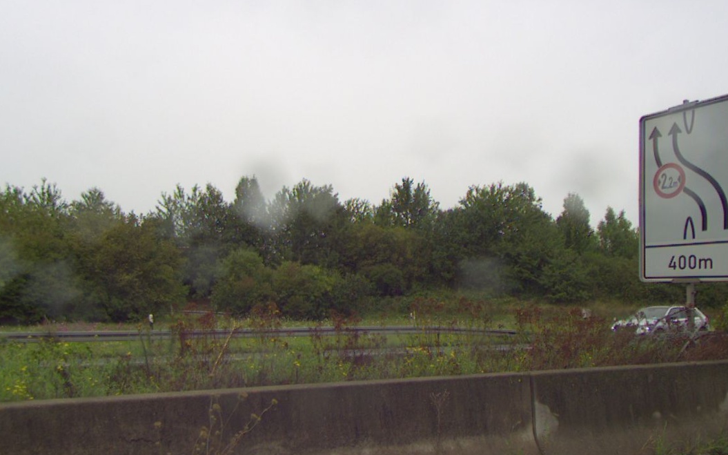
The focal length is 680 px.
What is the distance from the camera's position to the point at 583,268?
6420cm

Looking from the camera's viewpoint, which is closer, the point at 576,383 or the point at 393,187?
the point at 576,383

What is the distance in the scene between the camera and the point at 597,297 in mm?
62272

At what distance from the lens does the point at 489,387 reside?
5239 millimetres

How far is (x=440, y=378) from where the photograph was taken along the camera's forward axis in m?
5.02

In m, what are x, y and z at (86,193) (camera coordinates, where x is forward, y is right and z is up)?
(69.76, -29.42, 3.57)

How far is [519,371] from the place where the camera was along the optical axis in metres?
5.44

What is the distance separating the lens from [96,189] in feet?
230

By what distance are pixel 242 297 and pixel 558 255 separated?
3274cm

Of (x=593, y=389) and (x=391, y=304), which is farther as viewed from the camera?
(x=391, y=304)

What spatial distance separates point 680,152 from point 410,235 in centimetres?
5795

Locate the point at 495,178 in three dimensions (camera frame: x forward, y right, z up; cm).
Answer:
(6905, 1261, 450)

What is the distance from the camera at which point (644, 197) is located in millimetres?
8995

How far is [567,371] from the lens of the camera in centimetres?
576

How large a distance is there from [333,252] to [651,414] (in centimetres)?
5663

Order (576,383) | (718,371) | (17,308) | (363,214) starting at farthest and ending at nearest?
(363,214), (17,308), (576,383), (718,371)

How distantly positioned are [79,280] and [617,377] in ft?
101

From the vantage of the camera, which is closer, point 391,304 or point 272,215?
point 391,304

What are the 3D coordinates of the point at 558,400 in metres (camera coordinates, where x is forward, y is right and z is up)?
(5.64, 1.56, -1.36)

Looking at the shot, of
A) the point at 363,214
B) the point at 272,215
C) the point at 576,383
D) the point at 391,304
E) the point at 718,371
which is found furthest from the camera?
the point at 363,214

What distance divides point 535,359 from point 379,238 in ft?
186

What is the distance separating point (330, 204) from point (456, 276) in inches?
531

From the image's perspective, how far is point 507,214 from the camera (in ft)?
223
